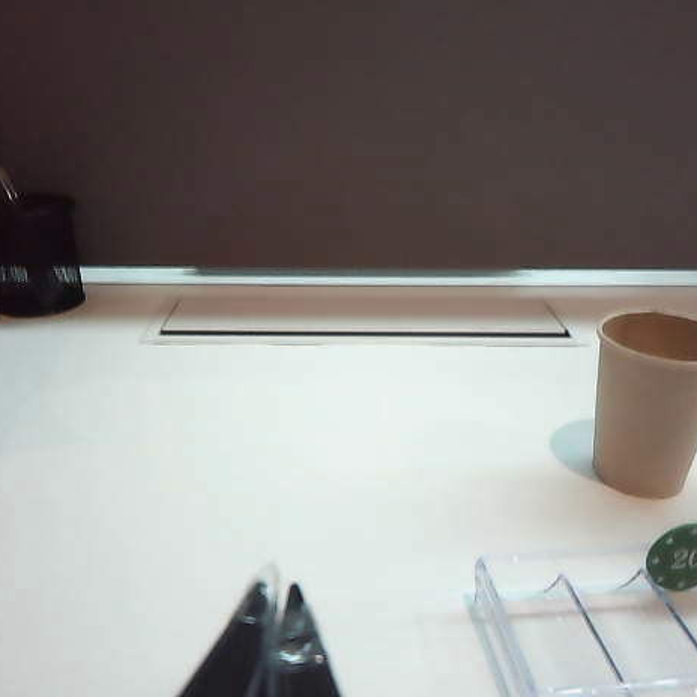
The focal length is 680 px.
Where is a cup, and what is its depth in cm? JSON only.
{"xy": [663, 362], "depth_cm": 34.9}
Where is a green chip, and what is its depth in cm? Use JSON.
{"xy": [685, 555], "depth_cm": 31.6}
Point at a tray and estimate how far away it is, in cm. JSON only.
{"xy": [579, 625], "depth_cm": 30.6}
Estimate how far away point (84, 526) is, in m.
0.369
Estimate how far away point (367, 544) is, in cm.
35.7
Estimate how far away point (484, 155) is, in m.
0.658
